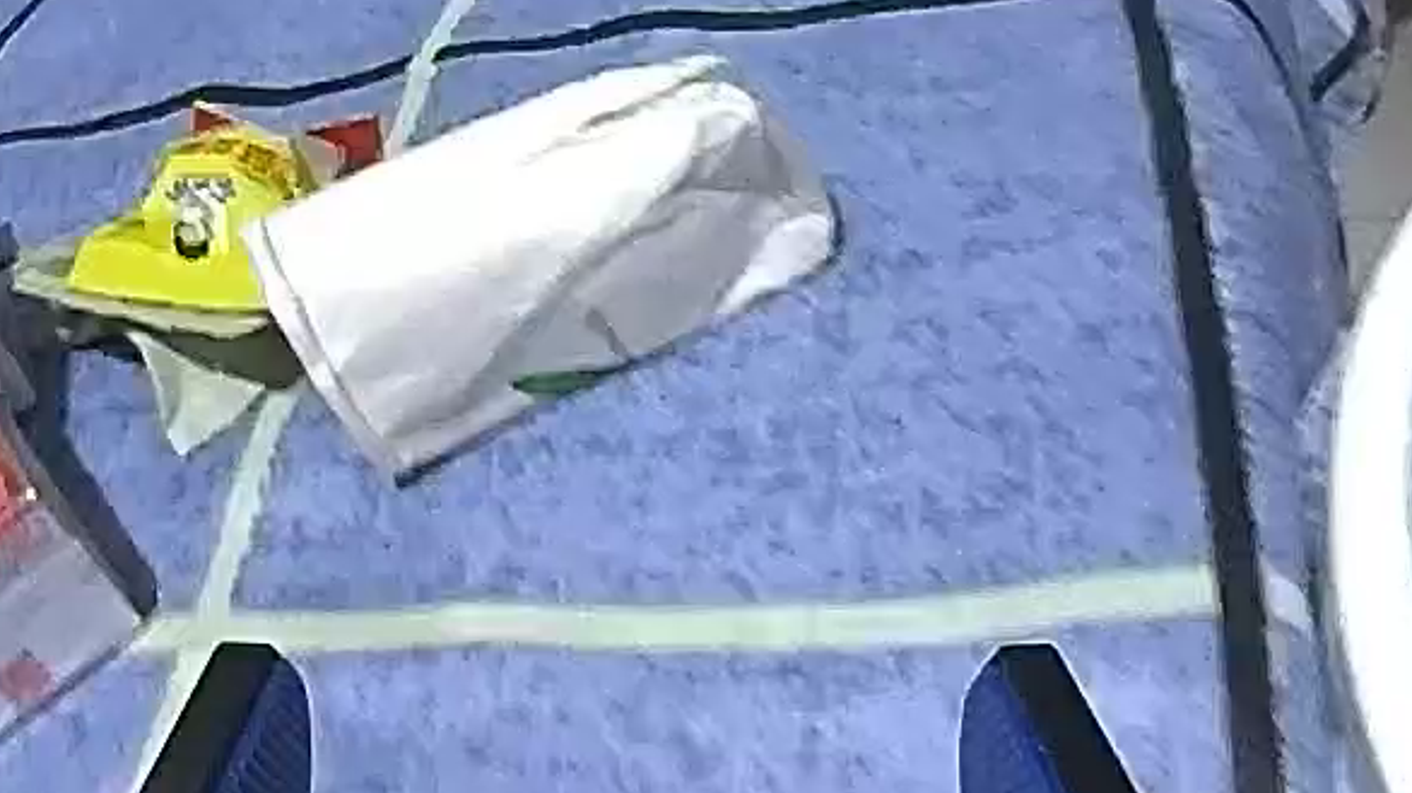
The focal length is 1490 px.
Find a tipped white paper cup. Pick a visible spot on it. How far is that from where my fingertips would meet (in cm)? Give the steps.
Where the fingertips would meet: at (636, 723), depth ≈ 12.9 cm
Tipped white paper cup: at (565, 237), depth ≈ 23.2 cm
Ahead = object depth - fingertip depth = 23.2 - 12.9 = 10.3 cm
Right of the fingertips ≈ -1.0 cm
Down from the fingertips ≈ -4.9 cm
Total distance = √(ahead² + right² + down²) = √(10.3² + (-1.0)² + (-4.9)²) = 11.4 cm
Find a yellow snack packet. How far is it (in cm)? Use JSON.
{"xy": [191, 237], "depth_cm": 27.9}
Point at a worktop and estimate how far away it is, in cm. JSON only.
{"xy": [757, 430], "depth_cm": 23.1}
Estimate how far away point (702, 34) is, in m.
0.318
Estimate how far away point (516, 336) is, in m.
0.236
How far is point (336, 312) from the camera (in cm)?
23.0
